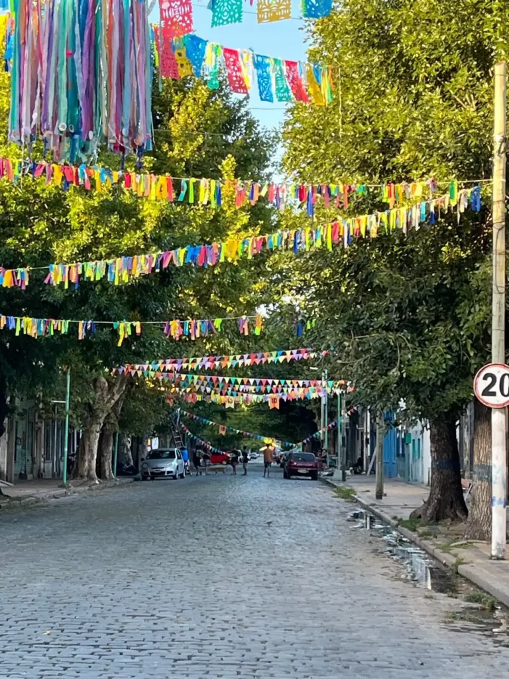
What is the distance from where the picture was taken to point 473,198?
50.6 ft

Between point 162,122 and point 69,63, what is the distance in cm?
2397

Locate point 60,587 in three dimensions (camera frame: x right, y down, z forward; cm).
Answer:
(-215, 276, 1162)

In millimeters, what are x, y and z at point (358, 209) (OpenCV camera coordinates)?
(1823, -2275, 18266)

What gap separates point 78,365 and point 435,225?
71.5ft

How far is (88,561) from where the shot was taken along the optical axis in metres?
14.2

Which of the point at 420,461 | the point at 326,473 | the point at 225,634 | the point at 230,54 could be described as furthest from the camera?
the point at 326,473

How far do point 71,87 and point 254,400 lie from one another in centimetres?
4166

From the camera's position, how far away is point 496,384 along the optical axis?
48.2 ft

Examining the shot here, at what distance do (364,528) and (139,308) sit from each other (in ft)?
23.6

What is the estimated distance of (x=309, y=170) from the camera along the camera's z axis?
743 inches

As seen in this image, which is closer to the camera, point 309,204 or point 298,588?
point 298,588

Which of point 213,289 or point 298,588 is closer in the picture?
point 298,588

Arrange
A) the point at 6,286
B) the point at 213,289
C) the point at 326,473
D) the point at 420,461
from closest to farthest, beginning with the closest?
the point at 6,286, the point at 213,289, the point at 420,461, the point at 326,473

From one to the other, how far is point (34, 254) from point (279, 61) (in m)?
11.4

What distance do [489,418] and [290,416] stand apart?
6235 centimetres

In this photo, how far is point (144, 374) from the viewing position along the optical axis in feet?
133

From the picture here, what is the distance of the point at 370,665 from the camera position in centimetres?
784

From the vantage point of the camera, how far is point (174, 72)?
1159cm

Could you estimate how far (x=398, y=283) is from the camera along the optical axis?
55.2 feet

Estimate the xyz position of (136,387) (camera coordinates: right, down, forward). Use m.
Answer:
(-5.32, 2.17, 47.28)

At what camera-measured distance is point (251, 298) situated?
1428 inches

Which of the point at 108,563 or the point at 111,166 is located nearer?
the point at 108,563
